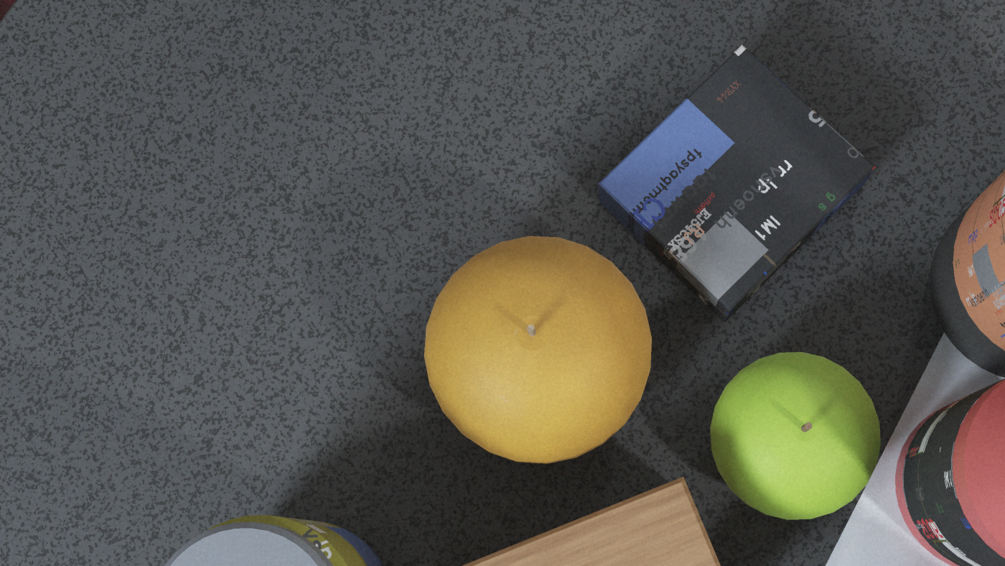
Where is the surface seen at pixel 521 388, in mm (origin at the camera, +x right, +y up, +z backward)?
(7, -36, -489)

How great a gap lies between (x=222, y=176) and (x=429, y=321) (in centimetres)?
12.9

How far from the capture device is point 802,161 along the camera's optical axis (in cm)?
54.3

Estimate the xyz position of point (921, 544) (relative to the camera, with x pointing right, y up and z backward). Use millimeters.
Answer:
(160, -100, -540)

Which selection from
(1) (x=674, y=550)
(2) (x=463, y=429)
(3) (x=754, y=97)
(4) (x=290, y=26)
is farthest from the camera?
(4) (x=290, y=26)

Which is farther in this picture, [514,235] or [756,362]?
[514,235]

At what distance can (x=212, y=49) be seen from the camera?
601 millimetres

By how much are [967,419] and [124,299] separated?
0.333 m

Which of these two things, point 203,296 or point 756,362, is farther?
point 203,296

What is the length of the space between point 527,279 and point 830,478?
0.127 m

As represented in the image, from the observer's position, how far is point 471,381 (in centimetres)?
49.5

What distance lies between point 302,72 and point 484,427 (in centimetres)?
18.6

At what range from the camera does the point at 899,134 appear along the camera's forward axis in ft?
1.875

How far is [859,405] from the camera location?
504 millimetres

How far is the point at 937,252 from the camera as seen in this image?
1.821 ft

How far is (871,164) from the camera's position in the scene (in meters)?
0.540

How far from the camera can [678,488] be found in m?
0.484
